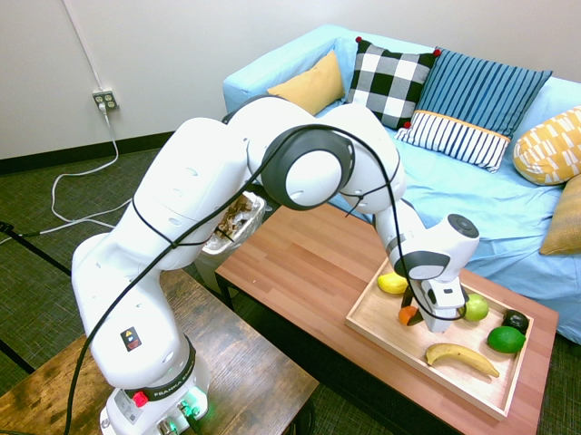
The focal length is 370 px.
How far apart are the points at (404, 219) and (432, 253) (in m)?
0.094
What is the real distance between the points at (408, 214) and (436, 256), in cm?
11.1
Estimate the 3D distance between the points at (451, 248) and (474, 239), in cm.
4.7
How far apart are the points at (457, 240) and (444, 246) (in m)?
0.028
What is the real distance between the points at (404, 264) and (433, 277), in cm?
7.5
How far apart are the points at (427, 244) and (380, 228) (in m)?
0.109
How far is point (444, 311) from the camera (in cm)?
79.7
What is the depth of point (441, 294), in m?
0.788
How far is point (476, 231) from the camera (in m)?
0.724
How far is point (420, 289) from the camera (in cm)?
88.2
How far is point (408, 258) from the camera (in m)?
0.720
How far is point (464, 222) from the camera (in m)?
0.736
